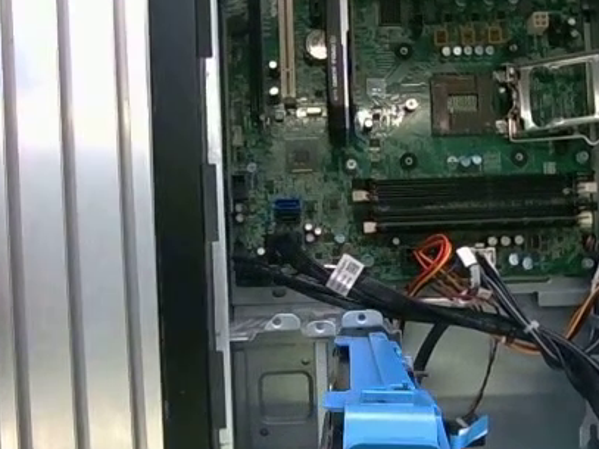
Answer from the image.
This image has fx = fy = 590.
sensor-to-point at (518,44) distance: 40cm.
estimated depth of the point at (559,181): 38cm.
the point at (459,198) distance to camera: 38cm.
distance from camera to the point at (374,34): 40cm.
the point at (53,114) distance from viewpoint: 43cm.
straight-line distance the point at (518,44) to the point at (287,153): 17cm.
